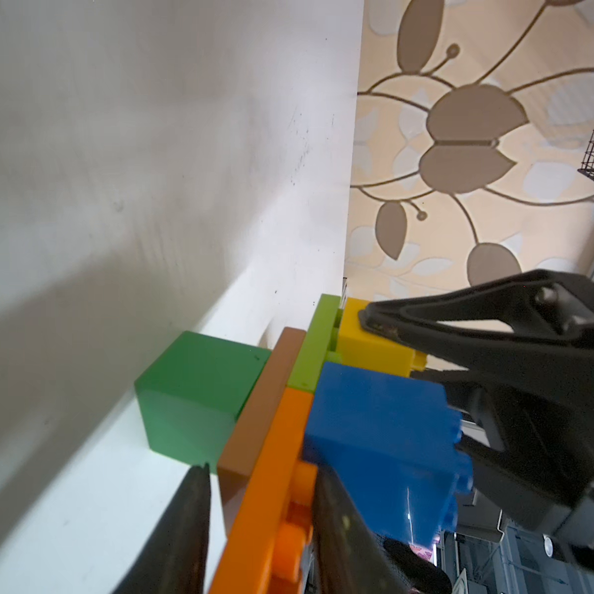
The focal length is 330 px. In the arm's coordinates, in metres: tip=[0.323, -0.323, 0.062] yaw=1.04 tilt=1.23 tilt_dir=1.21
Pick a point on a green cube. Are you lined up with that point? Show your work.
Green cube: pixel (198, 391)
Where the gripper would land if lowered straight down: (127, 441)
Gap right in the picture ~ 0.010 m
Gap up in the picture ~ 0.016 m
Picture right, in the arm's axes = (cos(yaw), sin(yaw)) = (cos(1.04), sin(1.04)) = (0.506, 0.862)
Picture up, in the arm's axes = (-sin(yaw), cos(yaw)) = (-0.862, 0.506)
Move = gap right * picture right + gap up * picture up = 0.010 * (0.506, 0.862) + 0.016 * (-0.862, 0.506) = (-0.009, 0.017) m
Goal = tip + move = (0.323, -0.323) + (-0.009, 0.017) = (0.314, -0.306) m
Distance to move = sqrt((-0.009)**2 + 0.017**2) = 0.019 m
Lined up (within 0.02 m)? 0.019 < 0.02, so yes
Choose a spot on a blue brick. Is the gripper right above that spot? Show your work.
Blue brick: pixel (379, 437)
Where the gripper would land if lowered straight down: (127, 441)
Gap right in the picture ~ 0.010 m
Gap up in the picture ~ 0.015 m
Picture right, in the arm's axes = (cos(yaw), sin(yaw)) = (cos(1.04), sin(1.04)) = (0.506, 0.862)
Picture up, in the arm's axes = (-sin(yaw), cos(yaw)) = (-0.862, 0.506)
Move = gap right * picture right + gap up * picture up = 0.010 * (0.506, 0.862) + 0.015 * (-0.862, 0.506) = (-0.008, 0.016) m
Goal = tip + move = (0.323, -0.323) + (-0.008, 0.016) = (0.315, -0.307) m
Distance to move = sqrt((-0.008)**2 + 0.016**2) = 0.018 m
Lined up (within 0.02 m)? 0.018 < 0.02, so yes
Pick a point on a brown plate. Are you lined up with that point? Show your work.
Brown plate: pixel (260, 401)
Where the gripper would land if lowered straight down: (127, 441)
Gap right in the picture ~ 0.012 m
Gap up in the picture ~ 0.017 m
Picture right, in the arm's axes = (cos(yaw), sin(yaw)) = (cos(1.04), sin(1.04)) = (0.506, 0.862)
Picture up, in the arm's axes = (-sin(yaw), cos(yaw)) = (-0.862, 0.506)
Move = gap right * picture right + gap up * picture up = 0.012 * (0.506, 0.862) + 0.017 * (-0.862, 0.506) = (-0.009, 0.019) m
Goal = tip + move = (0.323, -0.323) + (-0.009, 0.019) = (0.314, -0.304) m
Distance to move = sqrt((-0.009)**2 + 0.019**2) = 0.021 m
Lined up (within 0.02 m)? 0.021 >= 0.02, so no
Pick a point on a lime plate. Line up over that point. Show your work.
Lime plate: pixel (317, 344)
Where the gripper would land if lowered straight down: (127, 441)
Gap right in the picture ~ 0.044 m
Gap up in the picture ~ 0.021 m
Picture right, in the arm's axes = (cos(yaw), sin(yaw)) = (cos(1.04), sin(1.04)) = (0.506, 0.862)
Picture up, in the arm's axes = (-sin(yaw), cos(yaw)) = (-0.862, 0.506)
Move = gap right * picture right + gap up * picture up = 0.044 * (0.506, 0.862) + 0.021 * (-0.862, 0.506) = (0.004, 0.049) m
Goal = tip + move = (0.323, -0.323) + (0.004, 0.049) = (0.327, -0.274) m
Distance to move = sqrt(0.004**2 + 0.049**2) = 0.049 m
Already lined up (within 0.02 m)? 0.049 >= 0.02, so no
